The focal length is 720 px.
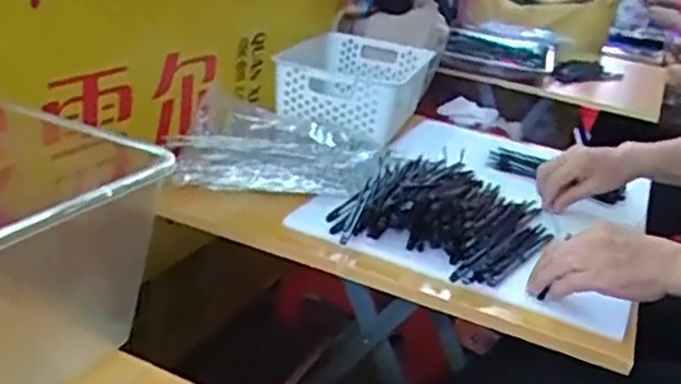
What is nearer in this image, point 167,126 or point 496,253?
point 496,253

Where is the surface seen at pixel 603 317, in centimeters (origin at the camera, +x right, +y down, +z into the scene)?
(25.0, 11.9, 68.3)

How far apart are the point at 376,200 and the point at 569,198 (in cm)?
28.4

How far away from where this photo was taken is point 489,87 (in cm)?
148.1

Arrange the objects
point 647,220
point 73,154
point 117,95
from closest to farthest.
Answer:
1. point 73,154
2. point 117,95
3. point 647,220

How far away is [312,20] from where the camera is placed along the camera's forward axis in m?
1.31

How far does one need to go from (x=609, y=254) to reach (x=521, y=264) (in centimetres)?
12.2

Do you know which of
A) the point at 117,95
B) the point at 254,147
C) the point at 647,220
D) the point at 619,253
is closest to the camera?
the point at 619,253

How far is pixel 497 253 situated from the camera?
2.565 ft

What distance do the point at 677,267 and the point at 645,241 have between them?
0.115 ft

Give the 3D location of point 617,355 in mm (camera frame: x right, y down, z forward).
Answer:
(255, 150, 661)

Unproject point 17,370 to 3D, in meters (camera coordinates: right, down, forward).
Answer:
(-0.206, 0.113, 0.456)

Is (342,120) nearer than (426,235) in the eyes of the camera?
No

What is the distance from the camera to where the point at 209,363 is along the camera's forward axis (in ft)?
5.12

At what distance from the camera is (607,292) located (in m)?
0.66

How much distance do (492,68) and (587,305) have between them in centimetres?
85.7

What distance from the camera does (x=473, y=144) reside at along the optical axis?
1098 millimetres

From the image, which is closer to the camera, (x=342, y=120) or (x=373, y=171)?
(x=373, y=171)

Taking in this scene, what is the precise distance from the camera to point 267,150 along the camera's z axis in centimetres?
90.9

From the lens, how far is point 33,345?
0.47 m

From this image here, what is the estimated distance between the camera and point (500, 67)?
55.66 inches

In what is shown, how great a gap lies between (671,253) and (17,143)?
0.64m

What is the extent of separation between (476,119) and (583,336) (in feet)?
2.42
